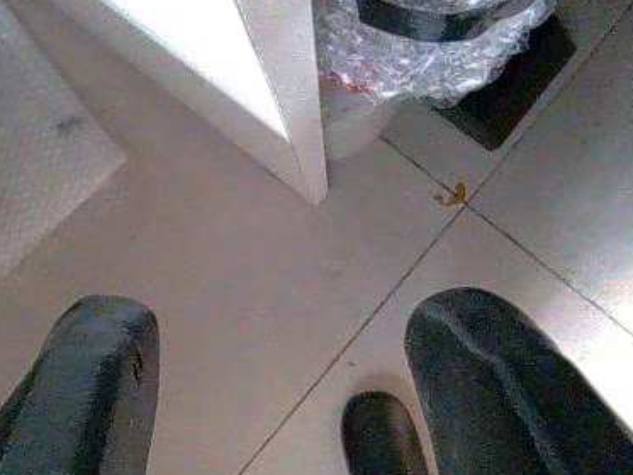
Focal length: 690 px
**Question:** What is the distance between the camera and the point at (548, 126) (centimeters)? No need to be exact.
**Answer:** 66 cm.

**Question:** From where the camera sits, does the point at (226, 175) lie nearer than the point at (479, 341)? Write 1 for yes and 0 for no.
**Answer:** 0

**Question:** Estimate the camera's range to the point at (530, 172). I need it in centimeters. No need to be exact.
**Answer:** 66 cm.

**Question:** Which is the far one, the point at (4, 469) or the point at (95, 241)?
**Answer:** The point at (95, 241).

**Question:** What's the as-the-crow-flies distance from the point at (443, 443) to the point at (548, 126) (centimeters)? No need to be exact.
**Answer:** 61 cm.

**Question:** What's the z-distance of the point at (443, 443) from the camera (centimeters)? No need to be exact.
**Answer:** 10 cm.

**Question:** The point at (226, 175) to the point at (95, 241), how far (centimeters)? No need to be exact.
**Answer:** 14 cm.

